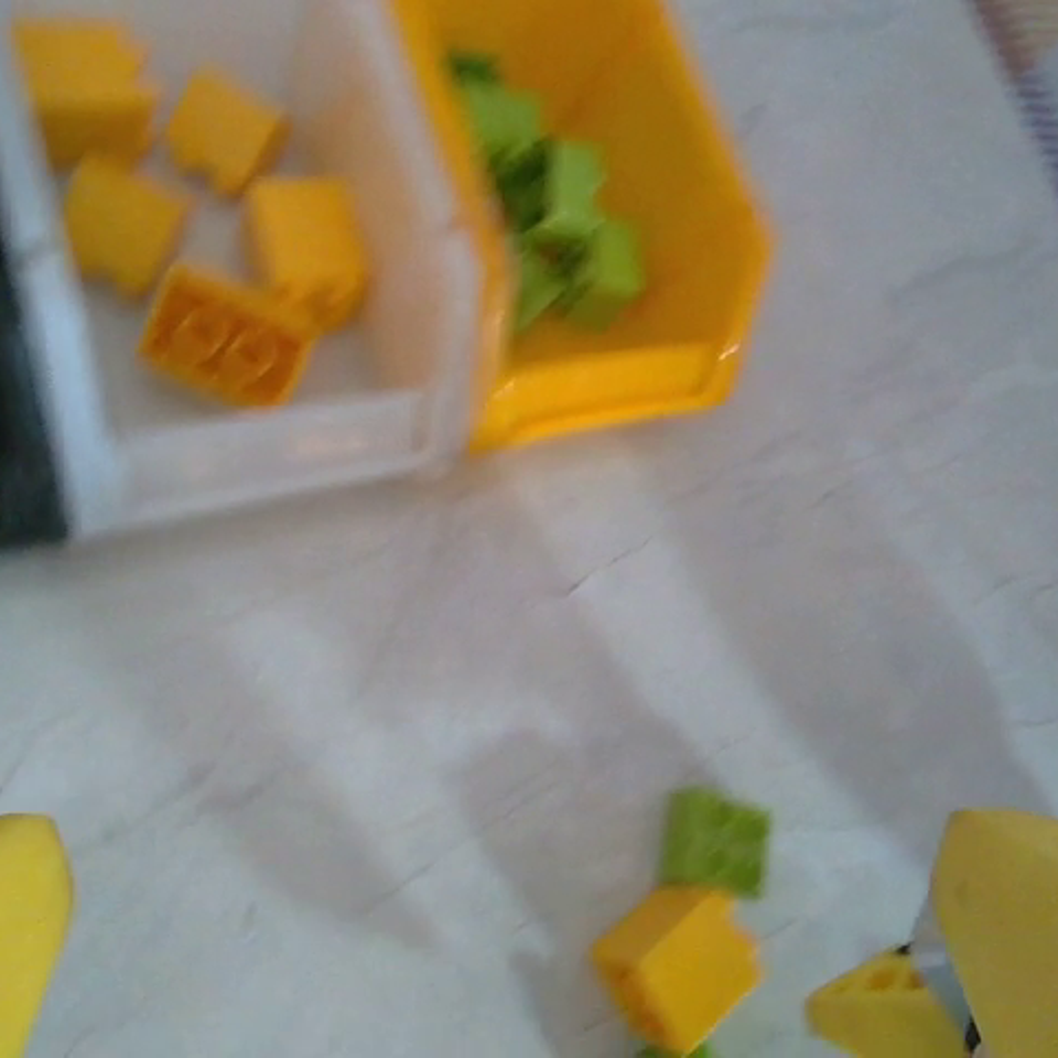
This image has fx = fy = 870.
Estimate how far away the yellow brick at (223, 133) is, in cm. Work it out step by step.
Real size ≈ 3.1 cm
Edge pixels: (200, 173), (248, 93)
Size in pixels = sqrt((248 - 200)^2 + (173 - 93)^2) = 93 px
Distance from the camera = focal length * real size / size in pixels = 870 * 3.1 / 93 = 29.0 cm
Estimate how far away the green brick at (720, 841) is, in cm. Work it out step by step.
Real size ≈ 3.5 cm
Edge pixels: (666, 832), (765, 850)
Size in pixels = sqrt((765 - 666)^2 + (850 - 832)^2) = 101 px
Distance from the camera = focal length * real size / size in pixels = 870 * 3.5 / 101 = 30.1 cm
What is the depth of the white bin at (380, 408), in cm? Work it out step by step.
Real size ≈ 12.2 cm
Edge pixels: (17, 275), (443, 172)
Size in pixels = sqrt((443 - 17)^2 + (275 - 172)^2) = 438 px
Distance from the camera = focal length * real size / size in pixels = 870 * 12.2 / 438 = 24.2 cm
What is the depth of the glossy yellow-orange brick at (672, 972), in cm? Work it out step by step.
Real size ≈ 4.8 cm
Edge pixels: (625, 1014), (735, 919)
Size in pixels = sqrt((735 - 625)^2 + (1014 - 919)^2) = 145 px
Distance from the camera = focal length * real size / size in pixels = 870 * 4.8 / 145 = 28.8 cm
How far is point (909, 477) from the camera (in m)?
0.421
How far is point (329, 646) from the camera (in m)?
0.285
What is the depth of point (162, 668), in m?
0.263
